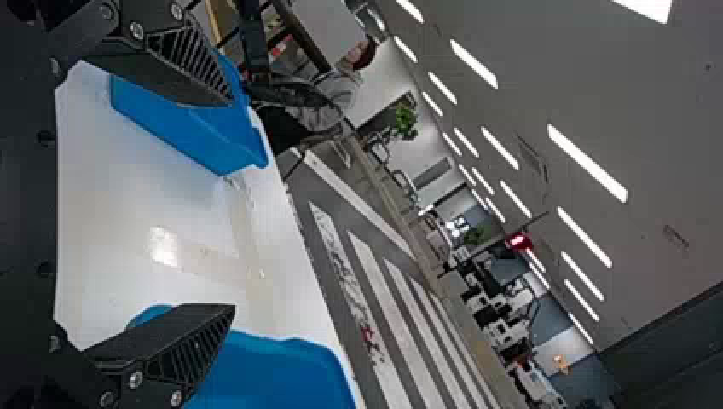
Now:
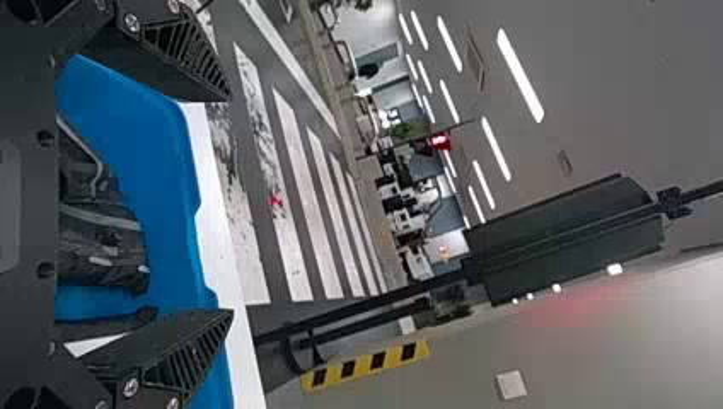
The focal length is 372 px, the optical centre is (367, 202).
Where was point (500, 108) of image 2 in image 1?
[573, 193]
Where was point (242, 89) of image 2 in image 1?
[322, 239]
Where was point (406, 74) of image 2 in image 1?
[463, 182]
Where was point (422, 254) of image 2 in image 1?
[535, 369]
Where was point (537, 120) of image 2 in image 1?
[622, 200]
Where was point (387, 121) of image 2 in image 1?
[456, 230]
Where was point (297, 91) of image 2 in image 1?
[366, 224]
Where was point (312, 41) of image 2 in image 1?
[372, 177]
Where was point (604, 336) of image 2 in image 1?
out of view
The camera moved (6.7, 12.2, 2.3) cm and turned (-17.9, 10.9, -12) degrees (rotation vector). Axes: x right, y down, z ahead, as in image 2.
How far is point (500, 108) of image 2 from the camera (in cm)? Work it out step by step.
Same point in image 1: (573, 193)
Lens distortion: small
Without the rotation = (573, 193) rotated by (17.9, -10.9, 12) degrees = (504, 114)
Shift in y = 114 - 108 = 6 px, too small to triangulate
Depth by eye ~ 562.1 cm
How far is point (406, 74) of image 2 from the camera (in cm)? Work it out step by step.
Same point in image 1: (463, 182)
Lens distortion: small
Without the rotation = (463, 182) rotated by (17.9, -10.9, 12) degrees = (408, 77)
Shift in y = 77 - 74 = 3 px, too small to triangulate
Depth by eye ~ 818.1 cm
